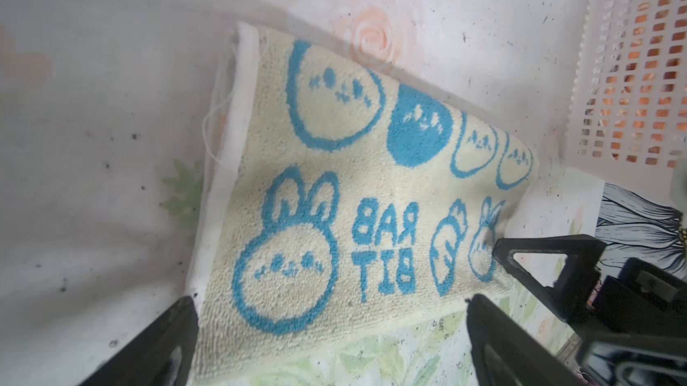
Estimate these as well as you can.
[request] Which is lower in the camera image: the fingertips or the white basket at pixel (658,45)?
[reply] The fingertips.
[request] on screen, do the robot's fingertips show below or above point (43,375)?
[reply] Above.
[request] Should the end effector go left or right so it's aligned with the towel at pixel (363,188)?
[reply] Right.
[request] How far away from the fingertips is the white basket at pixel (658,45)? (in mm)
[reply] ~368 millimeters.
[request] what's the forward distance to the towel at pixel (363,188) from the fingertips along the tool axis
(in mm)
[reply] ~57 millimeters.
